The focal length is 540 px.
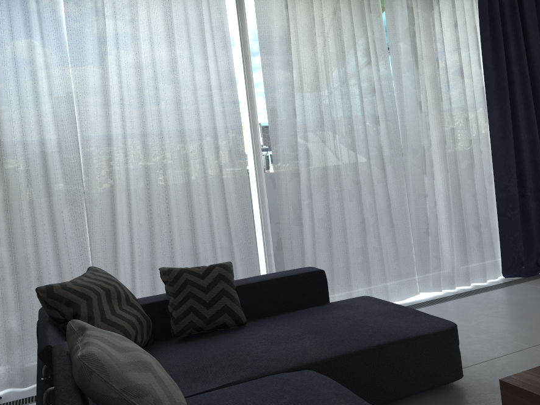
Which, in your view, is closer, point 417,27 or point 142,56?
point 142,56

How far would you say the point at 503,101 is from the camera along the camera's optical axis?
4.64 meters

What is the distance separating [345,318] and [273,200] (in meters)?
1.42

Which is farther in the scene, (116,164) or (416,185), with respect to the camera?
(416,185)

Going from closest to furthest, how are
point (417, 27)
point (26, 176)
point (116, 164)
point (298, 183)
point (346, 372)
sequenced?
point (346, 372) < point (26, 176) < point (116, 164) < point (298, 183) < point (417, 27)

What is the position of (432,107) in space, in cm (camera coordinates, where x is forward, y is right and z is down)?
(441, 133, -78)

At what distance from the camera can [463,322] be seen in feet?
11.9

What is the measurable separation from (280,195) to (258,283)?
34.7 inches

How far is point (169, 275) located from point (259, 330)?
1.87 feet

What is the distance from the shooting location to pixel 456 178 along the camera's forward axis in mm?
4472

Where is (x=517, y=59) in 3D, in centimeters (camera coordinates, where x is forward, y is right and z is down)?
(473, 218, -126)

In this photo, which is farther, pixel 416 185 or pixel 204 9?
pixel 416 185

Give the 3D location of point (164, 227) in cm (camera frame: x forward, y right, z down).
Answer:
(360, -70, 17)

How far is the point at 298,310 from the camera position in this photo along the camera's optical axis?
3.19 m

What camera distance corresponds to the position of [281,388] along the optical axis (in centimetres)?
208

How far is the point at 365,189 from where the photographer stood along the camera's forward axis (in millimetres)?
4169

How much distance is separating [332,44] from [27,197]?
7.89ft

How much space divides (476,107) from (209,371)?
3414 mm

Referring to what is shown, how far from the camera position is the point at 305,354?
241cm

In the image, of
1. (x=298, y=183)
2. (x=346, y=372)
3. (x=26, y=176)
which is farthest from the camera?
(x=298, y=183)

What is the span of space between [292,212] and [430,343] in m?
1.56

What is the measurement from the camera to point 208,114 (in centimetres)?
369

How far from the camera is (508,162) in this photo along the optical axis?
466 cm
